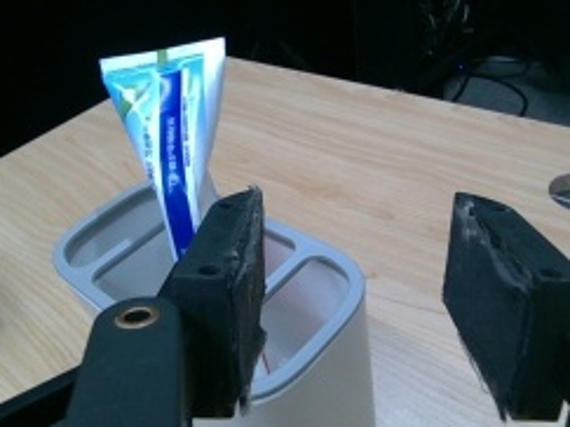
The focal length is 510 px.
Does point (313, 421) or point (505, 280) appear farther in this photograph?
point (313, 421)

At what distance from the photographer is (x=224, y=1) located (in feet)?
4.352

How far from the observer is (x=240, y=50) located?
149.1 centimetres

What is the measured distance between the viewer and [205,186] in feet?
0.728

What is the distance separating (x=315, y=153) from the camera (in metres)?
0.476

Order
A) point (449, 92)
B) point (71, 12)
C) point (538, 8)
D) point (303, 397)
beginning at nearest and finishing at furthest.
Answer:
point (303, 397), point (71, 12), point (538, 8), point (449, 92)

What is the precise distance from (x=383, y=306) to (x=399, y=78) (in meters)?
1.471

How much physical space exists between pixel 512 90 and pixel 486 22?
303 mm

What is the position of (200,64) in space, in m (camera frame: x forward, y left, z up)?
(0.218, 0.035, 0.063)

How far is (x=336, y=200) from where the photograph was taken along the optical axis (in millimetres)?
418

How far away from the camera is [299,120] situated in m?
0.525

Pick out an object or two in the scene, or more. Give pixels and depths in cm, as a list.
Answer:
- grey holder (313, 402): 18.9 cm

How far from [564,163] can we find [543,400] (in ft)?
1.251

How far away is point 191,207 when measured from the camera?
21.1 cm

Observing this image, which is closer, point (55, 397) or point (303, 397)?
point (55, 397)

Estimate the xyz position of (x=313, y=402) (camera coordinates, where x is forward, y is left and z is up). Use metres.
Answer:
(0.189, -0.011, -0.070)

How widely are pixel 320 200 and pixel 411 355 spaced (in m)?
0.164

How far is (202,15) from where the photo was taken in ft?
4.167
